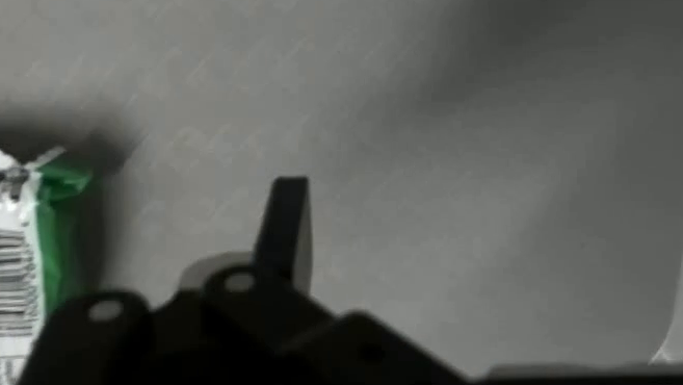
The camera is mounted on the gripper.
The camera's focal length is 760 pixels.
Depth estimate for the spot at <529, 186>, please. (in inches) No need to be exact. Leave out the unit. 9
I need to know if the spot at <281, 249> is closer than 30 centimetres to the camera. Yes.
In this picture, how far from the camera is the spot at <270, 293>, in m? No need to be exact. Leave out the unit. 0.11
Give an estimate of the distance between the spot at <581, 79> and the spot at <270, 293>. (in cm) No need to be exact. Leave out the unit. 14
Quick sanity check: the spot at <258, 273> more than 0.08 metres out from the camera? Yes.
